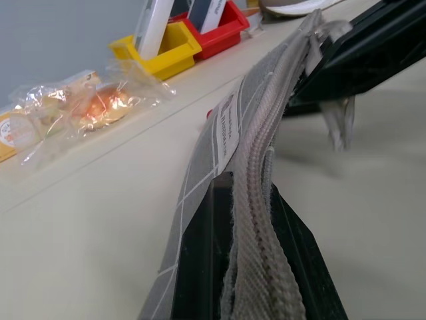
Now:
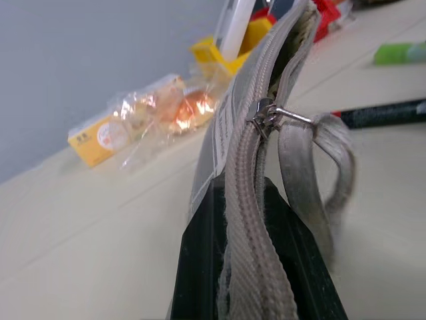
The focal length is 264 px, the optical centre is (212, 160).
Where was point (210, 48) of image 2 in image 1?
[127, 46]
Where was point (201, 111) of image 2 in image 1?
[113, 106]
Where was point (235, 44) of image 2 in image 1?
[154, 43]
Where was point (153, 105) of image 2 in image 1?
[63, 100]
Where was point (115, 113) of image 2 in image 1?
[17, 107]
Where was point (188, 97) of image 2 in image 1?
[101, 93]
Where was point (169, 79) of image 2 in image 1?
[83, 75]
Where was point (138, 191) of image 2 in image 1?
[41, 186]
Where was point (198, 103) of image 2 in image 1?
[111, 98]
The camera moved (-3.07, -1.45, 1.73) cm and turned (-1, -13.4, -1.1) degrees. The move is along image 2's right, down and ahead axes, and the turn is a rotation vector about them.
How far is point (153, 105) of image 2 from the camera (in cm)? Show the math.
Match in image 1: (63, 100)
Lens distortion: small
With the camera's turn undone = (63, 100) rotated by (1, 13.4, 1.1) degrees = (137, 99)
Disparity in x = 137 - 153 = -16 px
Pixels from centre = 137 - 212 = -75 px
Depth = (focal length × move right - pixels from centre × move ahead) / disparity = (264 × (-3.07) - (-75) × 1.73) / (-16) = (-810.48 - (-129.75)) / (-16) = -680.73 / (-16) = 42.5 cm
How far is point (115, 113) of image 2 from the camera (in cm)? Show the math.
Match in image 1: (17, 107)
Lens distortion: small
With the camera's turn undone = (17, 107) rotated by (1, 13.4, 1.1) degrees = (100, 106)
Disparity in x = 100 - 115 = -15 px
Pixels from centre = 100 - 212 = -112 px
Depth = (focal length × move right - pixels from centre × move ahead) / disparity = (264 × (-3.07) - (-112) × 1.73) / (-15) = (-810.48 - (-193.76)) / (-15) = -616.72 / (-15) = 41.1 cm
